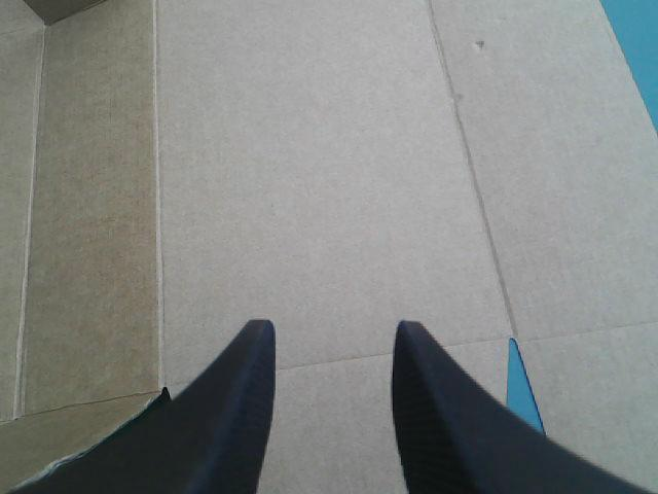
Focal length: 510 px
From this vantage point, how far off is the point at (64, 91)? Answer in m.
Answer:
About 0.360 m.
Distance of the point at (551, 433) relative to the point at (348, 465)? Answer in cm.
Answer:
About 10.1 cm.
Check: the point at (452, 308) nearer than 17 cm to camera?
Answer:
Nope.
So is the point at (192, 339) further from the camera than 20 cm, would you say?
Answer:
Yep.
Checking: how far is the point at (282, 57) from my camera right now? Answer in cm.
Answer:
About 34.6 cm.
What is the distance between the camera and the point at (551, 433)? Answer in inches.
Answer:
About 9.8 in.
